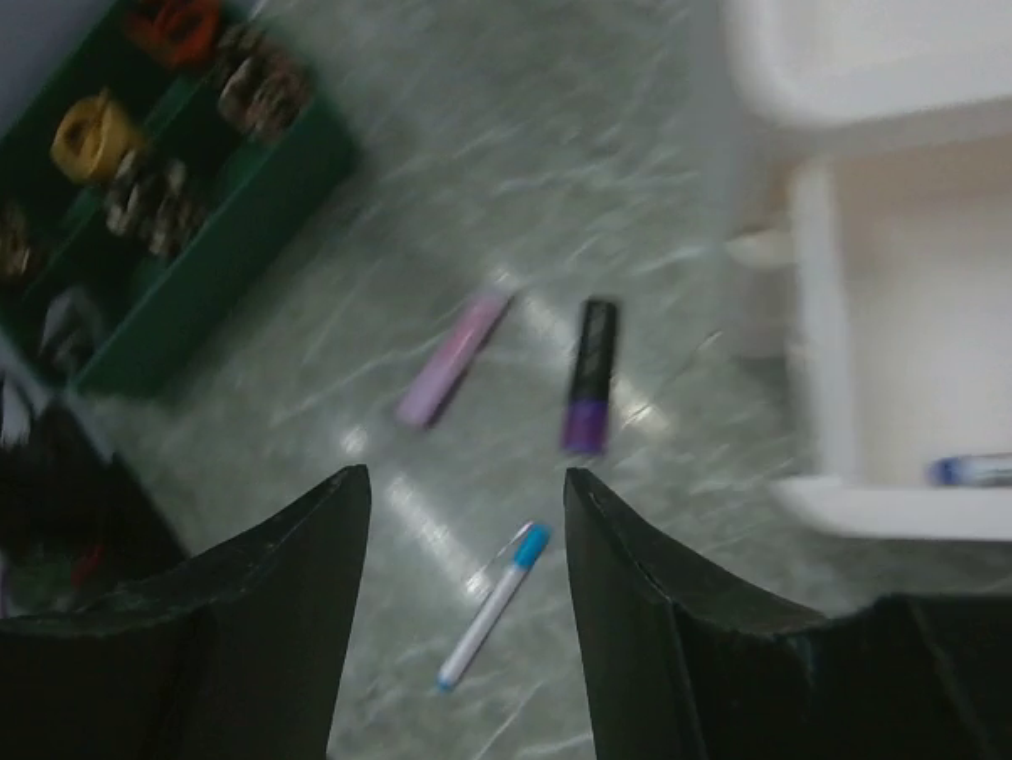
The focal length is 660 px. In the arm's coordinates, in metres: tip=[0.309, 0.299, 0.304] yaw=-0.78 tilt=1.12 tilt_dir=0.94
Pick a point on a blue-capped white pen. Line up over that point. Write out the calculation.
Blue-capped white pen: pixel (535, 538)
Where the gripper would land: (615, 526)
Gap right in the picture ≈ -0.052 m
Gap up in the picture ≈ -0.007 m
Picture right, in the arm's axes = (cos(yaw), sin(yaw)) = (cos(-0.78), sin(-0.78)) = (0.711, -0.703)
Picture up, in the arm's axes = (-sin(yaw), cos(yaw)) = (0.703, 0.711)
Move = gap right * picture right + gap up * picture up = -0.052 * (0.711, -0.703) + (-0.007) * (0.703, 0.711) = (-0.042, 0.032) m
Goal = tip + move = (0.309, 0.299) + (-0.042, 0.032) = (0.267, 0.331) m
Distance to move = sqrt((-0.042)^2 + 0.032^2) = 0.053 m
Lined up before the move (within 0.02 m)? 0.053 >= 0.02, so no
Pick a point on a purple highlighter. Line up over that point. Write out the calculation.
Purple highlighter: pixel (453, 357)
Where the gripper would land: (615, 526)
Gap right in the picture ≈ -0.109 m
Gap up in the picture ≈ 0.119 m
Picture right, in the arm's axes = (cos(yaw), sin(yaw)) = (cos(-0.78), sin(-0.78)) = (0.711, -0.703)
Picture up, in the arm's axes = (-sin(yaw), cos(yaw)) = (0.703, 0.711)
Move = gap right * picture right + gap up * picture up = -0.109 * (0.711, -0.703) + 0.119 * (0.703, 0.711) = (0.006, 0.161) m
Goal = tip + move = (0.309, 0.299) + (0.006, 0.161) = (0.315, 0.460) m
Distance to move = sqrt(0.006^2 + 0.161^2) = 0.161 m
Lined up before the move (within 0.02 m)? 0.161 >= 0.02, so no
